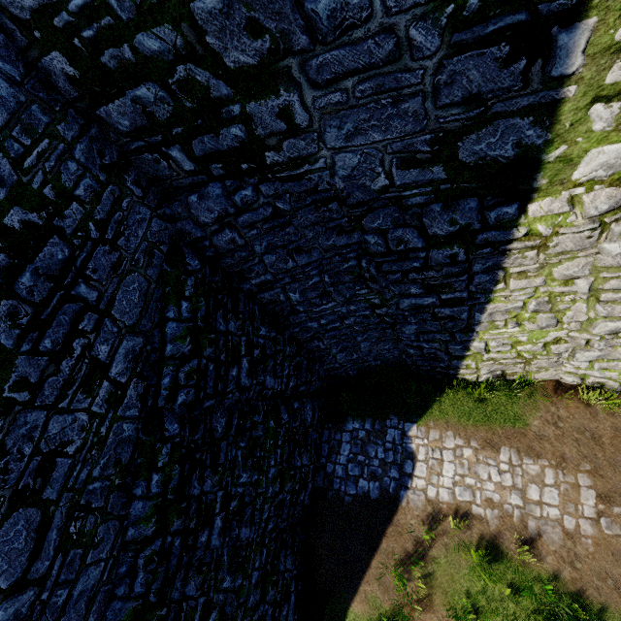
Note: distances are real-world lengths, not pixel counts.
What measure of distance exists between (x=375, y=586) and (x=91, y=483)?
690 centimetres

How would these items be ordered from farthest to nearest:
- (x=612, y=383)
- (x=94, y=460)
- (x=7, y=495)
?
1. (x=612, y=383)
2. (x=94, y=460)
3. (x=7, y=495)

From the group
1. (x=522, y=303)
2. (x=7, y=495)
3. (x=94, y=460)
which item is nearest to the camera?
(x=7, y=495)

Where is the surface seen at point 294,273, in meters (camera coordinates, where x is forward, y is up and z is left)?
(6.64, 0.80, 0.34)

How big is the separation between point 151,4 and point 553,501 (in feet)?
35.9

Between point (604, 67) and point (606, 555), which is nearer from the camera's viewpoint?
point (604, 67)

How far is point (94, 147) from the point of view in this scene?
4.73 meters

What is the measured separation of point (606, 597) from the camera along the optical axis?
20.1ft

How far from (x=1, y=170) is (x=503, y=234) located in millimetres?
6867

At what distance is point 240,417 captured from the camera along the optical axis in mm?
6938

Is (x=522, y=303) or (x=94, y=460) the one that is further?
(x=522, y=303)

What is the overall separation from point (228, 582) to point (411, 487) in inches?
187

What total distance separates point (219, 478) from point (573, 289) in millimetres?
7645

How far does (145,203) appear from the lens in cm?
550

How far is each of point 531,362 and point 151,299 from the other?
8521 millimetres

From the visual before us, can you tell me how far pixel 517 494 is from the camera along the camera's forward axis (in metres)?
7.23

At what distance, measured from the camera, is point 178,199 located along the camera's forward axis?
227 inches

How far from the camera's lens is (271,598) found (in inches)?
289

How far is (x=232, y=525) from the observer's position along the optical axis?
664 cm

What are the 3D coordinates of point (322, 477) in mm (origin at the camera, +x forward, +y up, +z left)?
(8992, -4847, -351)

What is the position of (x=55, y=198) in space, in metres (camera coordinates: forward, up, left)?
(4.27, 1.54, 3.51)

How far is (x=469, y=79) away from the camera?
3.30m

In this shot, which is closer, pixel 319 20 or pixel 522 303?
pixel 319 20
